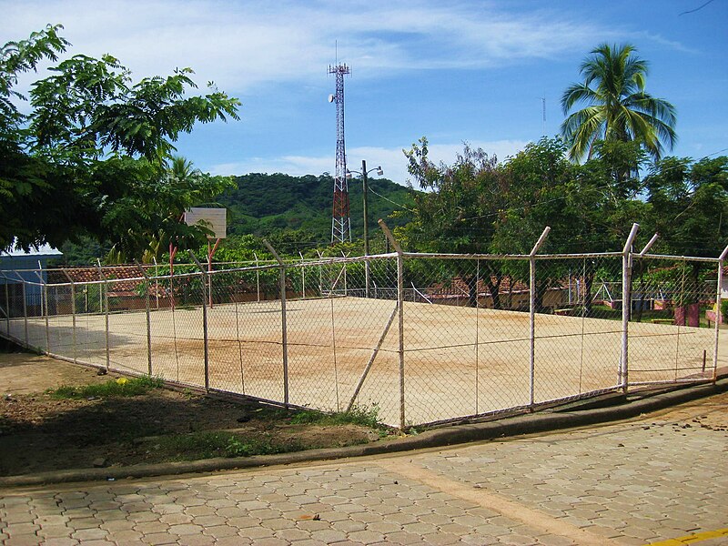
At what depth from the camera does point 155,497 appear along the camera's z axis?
5.62 m

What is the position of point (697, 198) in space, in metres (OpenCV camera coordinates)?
(12.00, -2.67, 24.73)

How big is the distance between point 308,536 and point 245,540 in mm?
438

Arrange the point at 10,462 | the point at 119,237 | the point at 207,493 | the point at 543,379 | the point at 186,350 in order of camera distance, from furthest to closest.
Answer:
the point at 186,350, the point at 543,379, the point at 119,237, the point at 10,462, the point at 207,493

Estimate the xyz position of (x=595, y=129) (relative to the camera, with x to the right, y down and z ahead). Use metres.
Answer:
(11.20, -6.93, 33.25)

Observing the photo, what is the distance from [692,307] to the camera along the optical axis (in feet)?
53.9

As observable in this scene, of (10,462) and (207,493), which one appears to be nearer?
(207,493)

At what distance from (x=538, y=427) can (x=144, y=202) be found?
17.5 feet

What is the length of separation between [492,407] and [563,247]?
63.6 ft

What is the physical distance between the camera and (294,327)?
19.8 meters

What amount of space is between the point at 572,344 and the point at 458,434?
9823mm

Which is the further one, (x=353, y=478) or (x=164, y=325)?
(x=164, y=325)

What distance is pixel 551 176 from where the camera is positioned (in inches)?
1200

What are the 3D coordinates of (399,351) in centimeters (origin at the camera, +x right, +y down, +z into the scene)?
(38, 84, 733)

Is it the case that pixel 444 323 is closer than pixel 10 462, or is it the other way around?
pixel 10 462

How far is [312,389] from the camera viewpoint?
35.9 feet

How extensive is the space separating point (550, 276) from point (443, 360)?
3567 millimetres

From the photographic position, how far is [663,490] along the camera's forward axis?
5.95 metres

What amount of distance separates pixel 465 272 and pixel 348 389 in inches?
105

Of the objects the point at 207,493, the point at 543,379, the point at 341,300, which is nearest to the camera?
the point at 207,493

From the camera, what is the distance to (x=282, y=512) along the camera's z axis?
17.2 feet

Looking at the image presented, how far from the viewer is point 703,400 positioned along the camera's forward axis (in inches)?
403

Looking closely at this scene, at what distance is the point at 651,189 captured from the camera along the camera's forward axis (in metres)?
26.1
